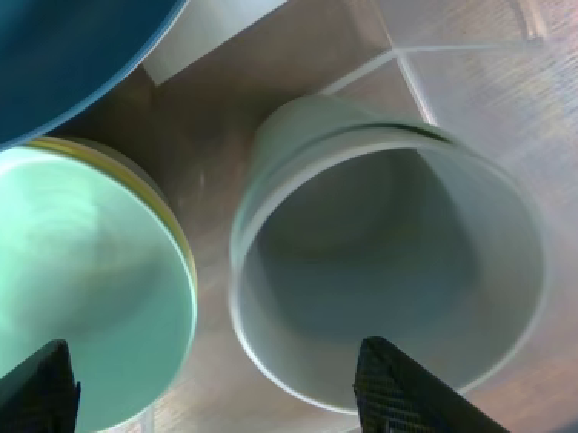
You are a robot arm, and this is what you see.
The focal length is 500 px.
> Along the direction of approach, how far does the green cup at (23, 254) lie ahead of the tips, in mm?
About 113 millimeters
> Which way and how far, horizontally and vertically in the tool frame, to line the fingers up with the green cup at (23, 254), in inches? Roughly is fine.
Left by 3 inches, down by 2 inches
